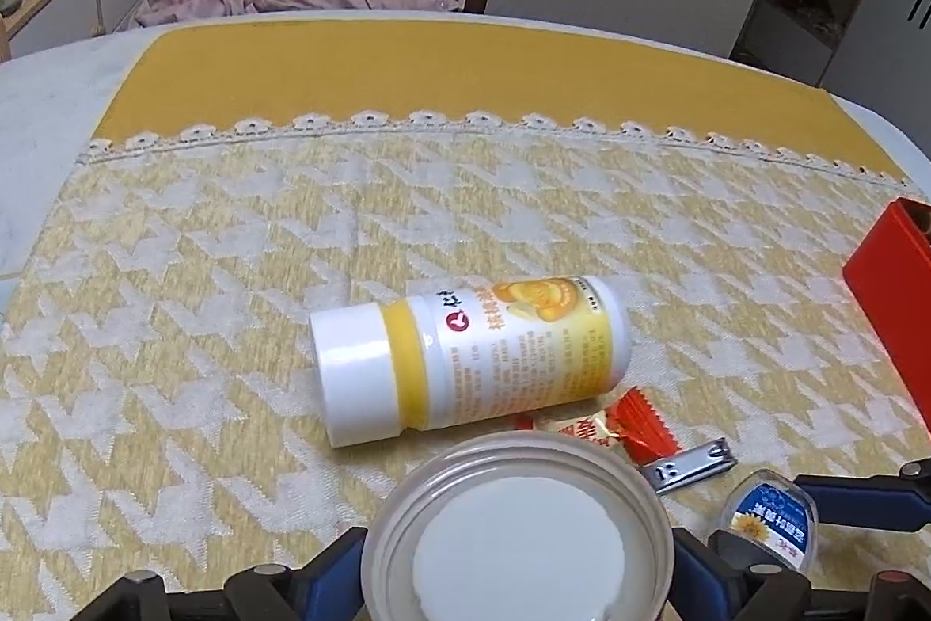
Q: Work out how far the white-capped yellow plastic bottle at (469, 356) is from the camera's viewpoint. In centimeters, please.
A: 18.2 cm.
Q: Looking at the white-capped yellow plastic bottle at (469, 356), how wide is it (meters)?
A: 0.044 m.
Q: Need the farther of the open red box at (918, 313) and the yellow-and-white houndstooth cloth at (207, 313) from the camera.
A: The open red box.
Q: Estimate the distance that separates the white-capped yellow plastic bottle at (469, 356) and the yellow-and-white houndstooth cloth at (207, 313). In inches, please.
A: 4.8 in.
